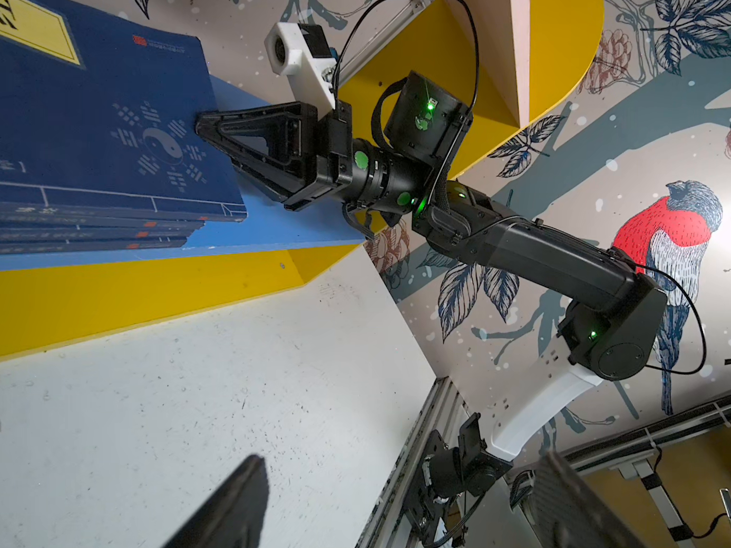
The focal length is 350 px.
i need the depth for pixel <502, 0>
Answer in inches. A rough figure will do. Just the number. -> 8
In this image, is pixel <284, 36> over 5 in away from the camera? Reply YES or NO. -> YES
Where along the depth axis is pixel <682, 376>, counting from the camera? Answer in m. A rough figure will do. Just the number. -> 0.69
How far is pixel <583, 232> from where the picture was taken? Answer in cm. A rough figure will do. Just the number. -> 71
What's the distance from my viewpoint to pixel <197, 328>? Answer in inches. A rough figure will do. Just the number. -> 16
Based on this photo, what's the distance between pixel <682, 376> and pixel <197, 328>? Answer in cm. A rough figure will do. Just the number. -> 90
